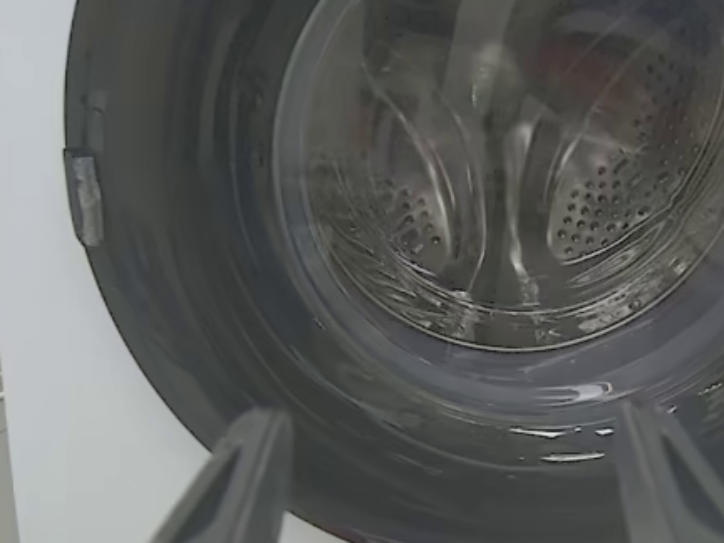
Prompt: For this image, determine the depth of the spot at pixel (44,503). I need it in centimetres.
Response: ~56.3 cm

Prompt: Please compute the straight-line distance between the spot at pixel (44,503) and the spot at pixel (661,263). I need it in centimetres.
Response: ~43.5 cm

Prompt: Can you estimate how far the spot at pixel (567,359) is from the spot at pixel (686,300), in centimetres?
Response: ~8.7 cm

